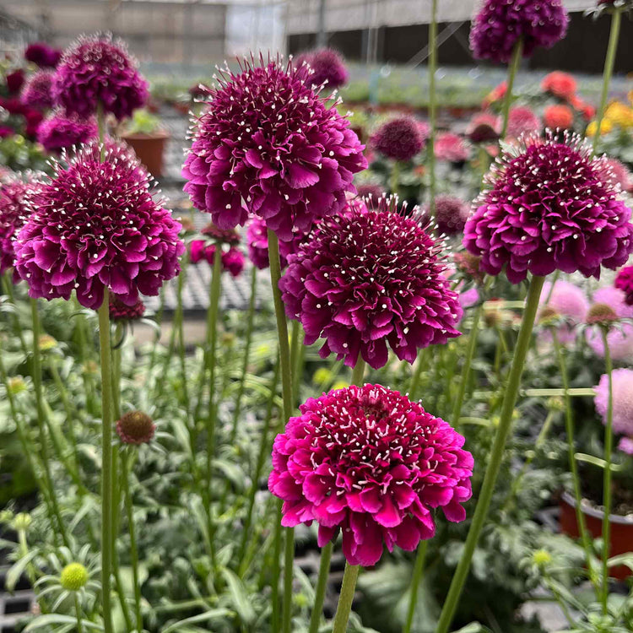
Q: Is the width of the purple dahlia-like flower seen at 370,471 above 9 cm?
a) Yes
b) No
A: b)
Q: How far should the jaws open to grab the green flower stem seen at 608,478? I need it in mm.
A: 3 mm
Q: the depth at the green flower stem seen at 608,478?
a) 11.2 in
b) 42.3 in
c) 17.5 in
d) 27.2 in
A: c)
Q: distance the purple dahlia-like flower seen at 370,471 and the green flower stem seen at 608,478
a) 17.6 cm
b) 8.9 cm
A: a)
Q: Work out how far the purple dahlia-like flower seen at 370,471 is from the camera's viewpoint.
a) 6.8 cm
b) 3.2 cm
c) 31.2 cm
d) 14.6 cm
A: c)
